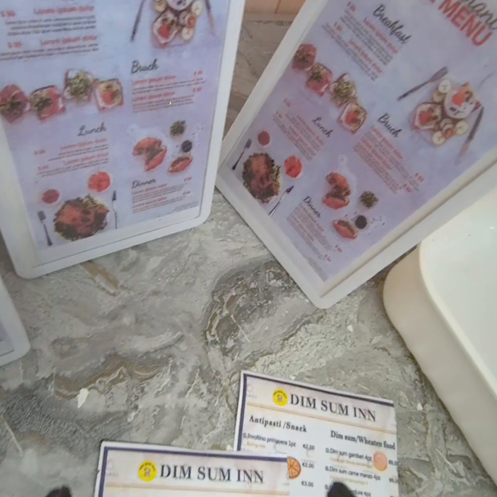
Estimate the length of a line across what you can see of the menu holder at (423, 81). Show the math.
Actual span ≈ 16.2 cm
Opposite edges: (307, 0), (472, 202)
Span in pixels = √((472 − 307)² + (202 − 0)²) = 261 px
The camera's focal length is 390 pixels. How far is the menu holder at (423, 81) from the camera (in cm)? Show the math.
Distance from the camera = focal length × actual span / span in pixels = 390 × 16.2 / 261 = 24.2 cm
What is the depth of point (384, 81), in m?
0.246
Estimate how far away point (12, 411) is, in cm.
26.5
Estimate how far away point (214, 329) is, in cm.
31.9
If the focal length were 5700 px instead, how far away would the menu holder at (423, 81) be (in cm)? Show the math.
Distance from the camera = focal length × actual span / span in pixels = 5700 × 16.2 / 261 = 353.8 cm
